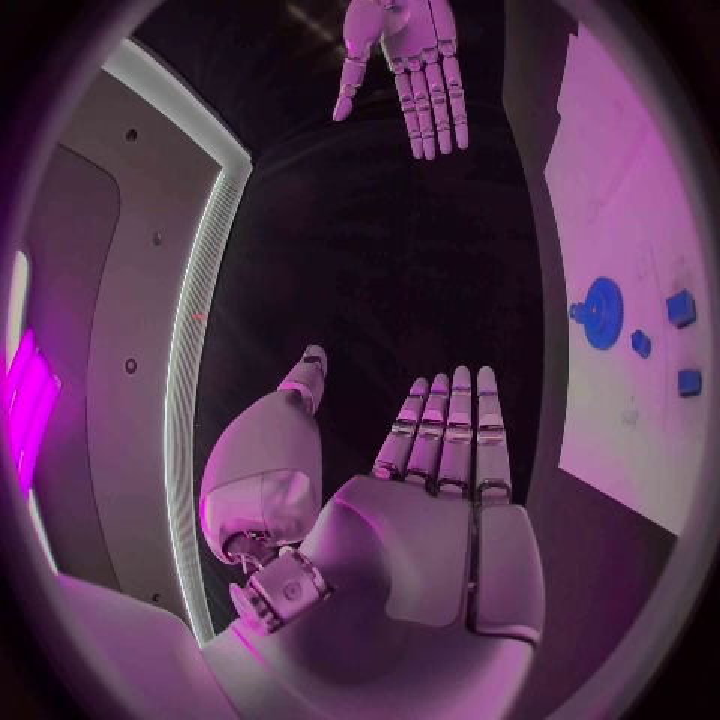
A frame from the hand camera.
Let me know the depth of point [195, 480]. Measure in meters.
1.017 meters
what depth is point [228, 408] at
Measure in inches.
36.9 inches
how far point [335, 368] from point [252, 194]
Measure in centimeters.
128.3 centimeters
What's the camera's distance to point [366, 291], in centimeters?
68.2 centimeters
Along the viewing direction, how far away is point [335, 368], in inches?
27.4 inches
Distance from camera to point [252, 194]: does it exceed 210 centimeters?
No
